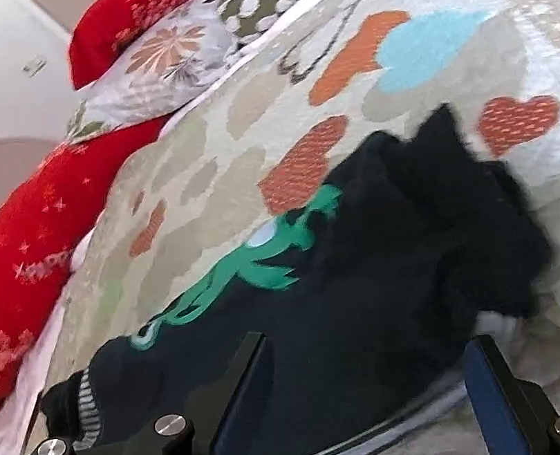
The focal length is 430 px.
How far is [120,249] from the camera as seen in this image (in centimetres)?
61.1

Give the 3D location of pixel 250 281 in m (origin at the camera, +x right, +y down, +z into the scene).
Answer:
(-0.017, 0.030, 0.239)

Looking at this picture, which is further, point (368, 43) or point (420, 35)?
point (368, 43)

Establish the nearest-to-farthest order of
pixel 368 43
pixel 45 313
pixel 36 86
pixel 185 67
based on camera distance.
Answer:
1. pixel 368 43
2. pixel 185 67
3. pixel 45 313
4. pixel 36 86

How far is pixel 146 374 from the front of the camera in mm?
267

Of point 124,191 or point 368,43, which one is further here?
point 124,191

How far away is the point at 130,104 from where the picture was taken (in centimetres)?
82.6

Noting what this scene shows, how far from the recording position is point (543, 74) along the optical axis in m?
0.18

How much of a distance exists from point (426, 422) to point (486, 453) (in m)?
0.03

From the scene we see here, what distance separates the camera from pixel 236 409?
3.33 inches

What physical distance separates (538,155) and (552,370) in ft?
0.32

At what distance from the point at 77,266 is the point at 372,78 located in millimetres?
809

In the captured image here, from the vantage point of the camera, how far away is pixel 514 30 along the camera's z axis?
0.705ft

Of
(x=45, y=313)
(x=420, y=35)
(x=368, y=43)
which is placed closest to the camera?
(x=420, y=35)

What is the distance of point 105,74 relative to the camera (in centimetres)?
87.6

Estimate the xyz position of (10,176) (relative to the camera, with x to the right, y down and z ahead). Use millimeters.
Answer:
(-1310, -236, 1731)

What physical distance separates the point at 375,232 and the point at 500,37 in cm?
16.6

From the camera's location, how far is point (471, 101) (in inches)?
8.36

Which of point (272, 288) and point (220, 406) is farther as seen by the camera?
point (272, 288)

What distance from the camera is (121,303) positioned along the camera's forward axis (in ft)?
1.57

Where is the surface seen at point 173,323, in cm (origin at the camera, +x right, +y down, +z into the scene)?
(-6.8, 5.9, 25.8)

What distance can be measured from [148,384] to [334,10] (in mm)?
477

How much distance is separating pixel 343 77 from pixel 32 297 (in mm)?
869
